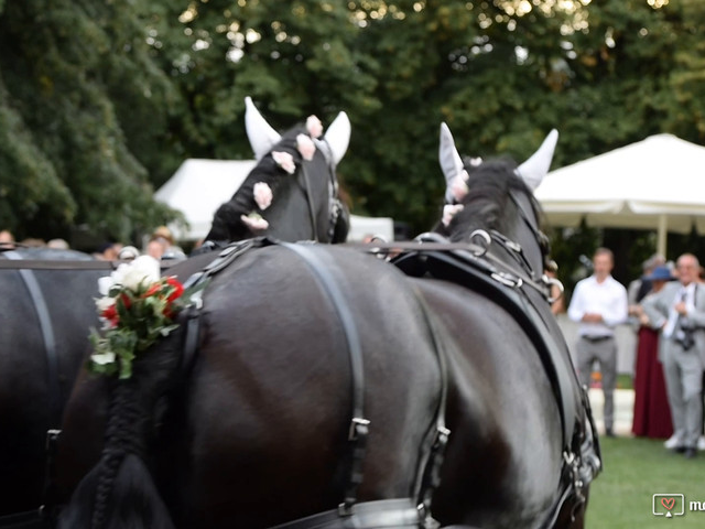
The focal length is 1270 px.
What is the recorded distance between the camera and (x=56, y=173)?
16709 millimetres

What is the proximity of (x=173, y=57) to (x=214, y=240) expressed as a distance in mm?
19695

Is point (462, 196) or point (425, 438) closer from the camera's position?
point (425, 438)

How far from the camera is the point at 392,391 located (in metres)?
3.27

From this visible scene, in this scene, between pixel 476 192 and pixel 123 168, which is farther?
pixel 123 168

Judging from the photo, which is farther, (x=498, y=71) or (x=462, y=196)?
(x=498, y=71)

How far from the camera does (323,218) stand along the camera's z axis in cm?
508

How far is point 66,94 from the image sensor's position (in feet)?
56.1

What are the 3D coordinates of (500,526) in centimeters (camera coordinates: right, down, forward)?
(45, 79, 385)

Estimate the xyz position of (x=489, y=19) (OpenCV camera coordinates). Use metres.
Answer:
(2.88, -5.16, 26.86)

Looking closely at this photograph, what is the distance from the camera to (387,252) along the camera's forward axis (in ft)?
14.4

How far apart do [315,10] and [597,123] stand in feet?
19.7

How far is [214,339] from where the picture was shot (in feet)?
10.6

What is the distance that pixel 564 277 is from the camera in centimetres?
2895

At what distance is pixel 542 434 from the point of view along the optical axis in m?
4.01

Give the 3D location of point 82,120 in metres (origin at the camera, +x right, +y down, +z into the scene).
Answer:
(-3.63, -1.93, 17.01)

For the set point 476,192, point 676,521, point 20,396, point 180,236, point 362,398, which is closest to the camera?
point 362,398

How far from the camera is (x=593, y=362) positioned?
44.7ft

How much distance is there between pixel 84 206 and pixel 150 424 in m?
14.7

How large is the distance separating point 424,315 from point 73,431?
3.28 ft

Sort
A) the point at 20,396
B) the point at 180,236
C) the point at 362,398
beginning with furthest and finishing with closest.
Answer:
the point at 180,236 > the point at 20,396 > the point at 362,398

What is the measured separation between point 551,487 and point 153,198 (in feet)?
45.3

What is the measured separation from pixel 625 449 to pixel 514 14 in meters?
15.8
